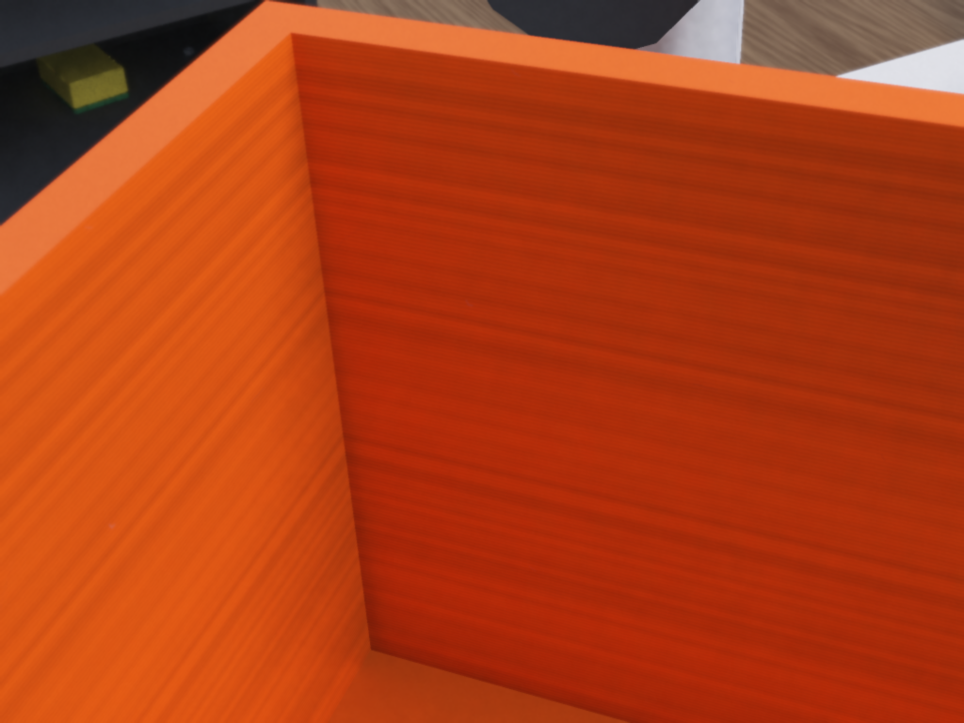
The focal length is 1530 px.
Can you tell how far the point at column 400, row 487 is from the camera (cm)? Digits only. 24.0
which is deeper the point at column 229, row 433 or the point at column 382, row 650 point at column 382, row 650
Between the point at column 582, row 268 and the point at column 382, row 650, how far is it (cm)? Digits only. 9.5
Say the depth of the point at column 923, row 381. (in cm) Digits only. 19.2
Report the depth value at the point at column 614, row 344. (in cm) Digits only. 20.7
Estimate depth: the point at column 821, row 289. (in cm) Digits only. 19.0
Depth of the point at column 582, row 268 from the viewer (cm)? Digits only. 20.2
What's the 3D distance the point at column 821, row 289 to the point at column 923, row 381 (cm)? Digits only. 1.8
